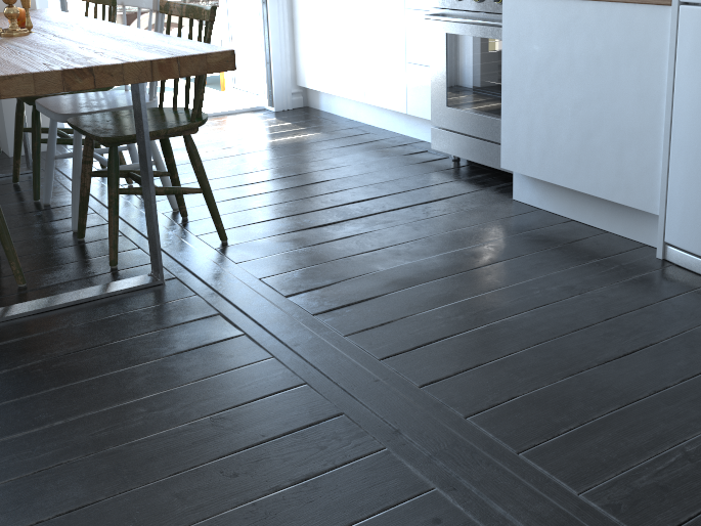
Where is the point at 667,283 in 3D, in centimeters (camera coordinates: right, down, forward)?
(96, 6, 270)

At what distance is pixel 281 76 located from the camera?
17.8ft

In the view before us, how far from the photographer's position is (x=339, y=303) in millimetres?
2659

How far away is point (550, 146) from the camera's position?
322 centimetres

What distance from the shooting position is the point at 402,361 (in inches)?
90.7

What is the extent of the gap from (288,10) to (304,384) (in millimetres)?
3614

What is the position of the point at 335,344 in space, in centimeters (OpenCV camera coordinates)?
(-4, 21, 241)

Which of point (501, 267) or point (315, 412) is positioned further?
point (501, 267)

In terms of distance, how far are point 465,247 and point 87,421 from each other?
145 centimetres

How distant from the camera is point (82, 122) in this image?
310 cm

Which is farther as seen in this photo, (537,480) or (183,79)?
(183,79)

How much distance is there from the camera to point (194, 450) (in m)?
1.96

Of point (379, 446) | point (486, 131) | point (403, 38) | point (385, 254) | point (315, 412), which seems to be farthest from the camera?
point (403, 38)

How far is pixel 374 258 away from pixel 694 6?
126 centimetres

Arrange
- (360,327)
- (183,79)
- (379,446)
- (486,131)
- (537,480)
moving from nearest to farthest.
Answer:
1. (537,480)
2. (379,446)
3. (360,327)
4. (486,131)
5. (183,79)

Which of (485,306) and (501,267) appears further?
(501,267)

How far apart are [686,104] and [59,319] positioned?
6.40 feet

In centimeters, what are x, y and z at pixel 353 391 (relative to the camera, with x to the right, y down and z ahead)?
(1, 30, 216)

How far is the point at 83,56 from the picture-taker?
2655 mm

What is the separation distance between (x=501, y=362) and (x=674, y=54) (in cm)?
113

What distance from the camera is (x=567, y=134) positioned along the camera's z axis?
313 cm

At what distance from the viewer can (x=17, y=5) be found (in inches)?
172

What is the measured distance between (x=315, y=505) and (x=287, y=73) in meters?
4.01
